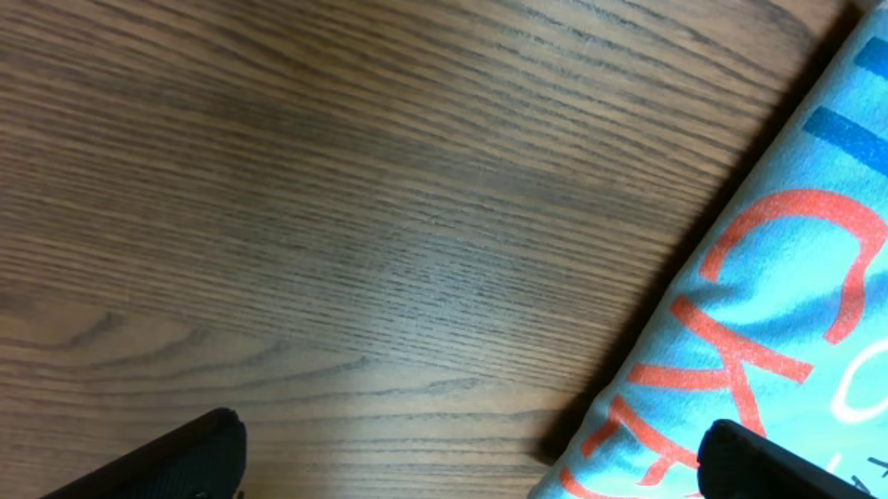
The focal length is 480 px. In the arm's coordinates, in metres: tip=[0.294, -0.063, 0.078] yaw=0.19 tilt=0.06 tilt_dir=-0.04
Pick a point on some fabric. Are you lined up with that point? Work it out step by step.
Fabric: pixel (792, 345)
Where the gripper would land: (460, 249)
Offset right in the picture ≈ 0.116 m
Offset up in the picture ≈ -0.025 m
Picture right, in the arm's axes = (cos(yaw), sin(yaw)) = (cos(0.19), sin(0.19)) = (0.982, 0.189)
Picture up, in the arm's axes = (-sin(yaw), cos(yaw)) = (-0.189, 0.982)
Move = offset right × picture right + offset up × picture up = 0.116 × (0.982, 0.189) + (-0.025) × (-0.189, 0.982) = (0.119, -0.003) m
Target = tip + move = (0.294, -0.063) + (0.119, -0.003) = (0.413, -0.066) m
Length of the move = √(0.119² + (-0.003)²) = 0.119 m
Lined up (within 0.02 m)? 0.119 ≥ 0.02, so no
